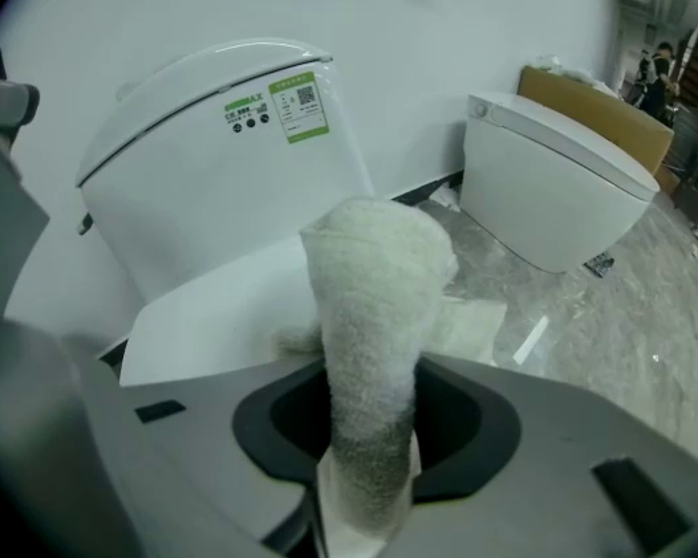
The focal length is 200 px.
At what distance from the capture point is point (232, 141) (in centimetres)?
18.6

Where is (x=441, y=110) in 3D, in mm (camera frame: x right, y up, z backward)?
(346, 653, -557)

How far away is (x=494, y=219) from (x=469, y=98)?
480mm

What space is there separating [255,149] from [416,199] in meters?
0.825

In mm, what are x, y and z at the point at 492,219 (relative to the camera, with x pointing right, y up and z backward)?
(585, 232, -662)

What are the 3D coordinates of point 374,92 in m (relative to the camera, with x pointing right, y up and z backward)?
(0.062, 0.563, -0.445)

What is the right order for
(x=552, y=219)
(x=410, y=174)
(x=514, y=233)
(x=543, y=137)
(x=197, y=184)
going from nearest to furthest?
(x=197, y=184) < (x=543, y=137) < (x=552, y=219) < (x=514, y=233) < (x=410, y=174)

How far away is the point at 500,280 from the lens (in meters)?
0.604

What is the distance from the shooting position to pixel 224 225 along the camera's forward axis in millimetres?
256

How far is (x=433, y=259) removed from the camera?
3.19 inches

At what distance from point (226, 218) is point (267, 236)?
6.4 centimetres

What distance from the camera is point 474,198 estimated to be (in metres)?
0.698

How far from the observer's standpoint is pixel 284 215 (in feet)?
0.890

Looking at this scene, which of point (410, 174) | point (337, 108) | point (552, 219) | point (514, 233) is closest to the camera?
point (337, 108)

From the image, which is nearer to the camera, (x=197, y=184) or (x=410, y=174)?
(x=197, y=184)

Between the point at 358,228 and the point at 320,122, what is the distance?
0.191 meters

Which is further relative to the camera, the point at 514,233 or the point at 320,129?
the point at 514,233

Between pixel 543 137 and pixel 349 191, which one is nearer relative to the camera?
pixel 349 191

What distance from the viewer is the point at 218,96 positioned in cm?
14.5

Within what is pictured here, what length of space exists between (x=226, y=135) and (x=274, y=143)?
5.8cm

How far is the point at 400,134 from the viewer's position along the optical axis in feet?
1.934

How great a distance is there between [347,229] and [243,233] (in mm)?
244

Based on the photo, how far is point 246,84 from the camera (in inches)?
5.66
